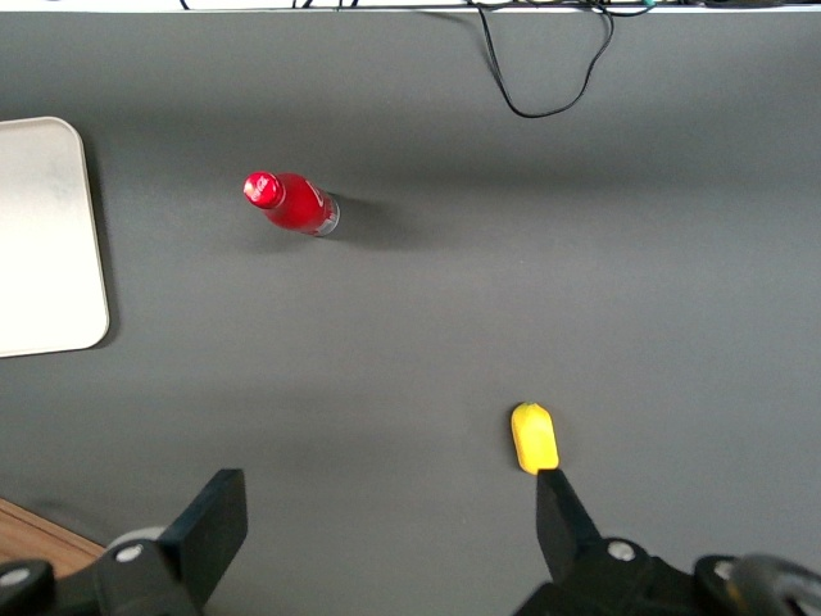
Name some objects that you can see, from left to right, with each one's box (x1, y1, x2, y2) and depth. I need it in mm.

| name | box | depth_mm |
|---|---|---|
| red bottle | [244, 172, 339, 236] | 436 |
| yellow object | [511, 403, 559, 475] | 584 |

